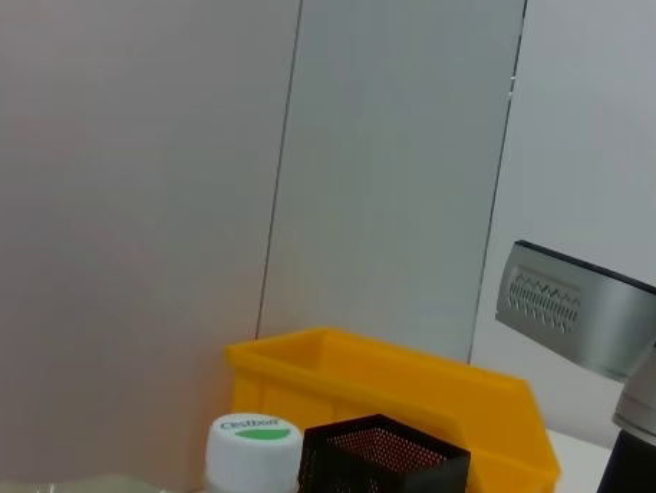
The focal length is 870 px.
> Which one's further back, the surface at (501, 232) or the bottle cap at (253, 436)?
the surface at (501, 232)
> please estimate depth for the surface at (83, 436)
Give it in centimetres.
57.3 cm
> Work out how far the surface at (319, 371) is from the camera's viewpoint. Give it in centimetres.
74.9 cm
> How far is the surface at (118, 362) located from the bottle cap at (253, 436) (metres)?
0.319 m
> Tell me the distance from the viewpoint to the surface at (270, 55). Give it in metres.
0.653 m
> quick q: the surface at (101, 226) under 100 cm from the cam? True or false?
true
